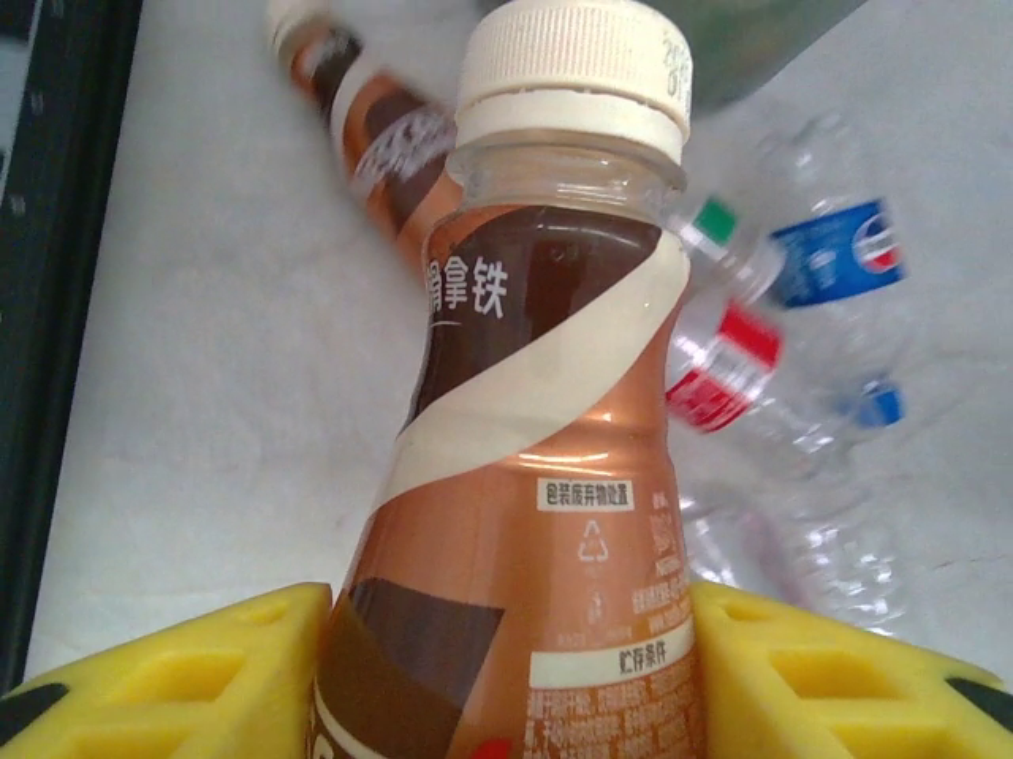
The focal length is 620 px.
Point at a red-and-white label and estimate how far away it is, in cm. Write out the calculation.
Location: (719, 388)
Opposite edges: (692, 424), (761, 322)
Apparent size = √((761 - 692)² + (424 - 322)²) = 123 px
True size ≈ 5.3 cm
Distance = focal length × true size / apparent size = 620 × 5.3 / 123 = 26.7 cm
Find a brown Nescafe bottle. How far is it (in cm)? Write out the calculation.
Location: (391, 135)
Opposite edges: (334, 146), (422, 97)
Apparent size = √((422 - 334)² + (146 - 97)²) = 101 px
True size ≈ 4.1 cm
Distance = focal length × true size / apparent size = 620 × 4.1 / 101 = 25.2 cm
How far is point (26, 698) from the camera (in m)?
0.061
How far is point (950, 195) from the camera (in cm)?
39.0
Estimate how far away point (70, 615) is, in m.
0.237
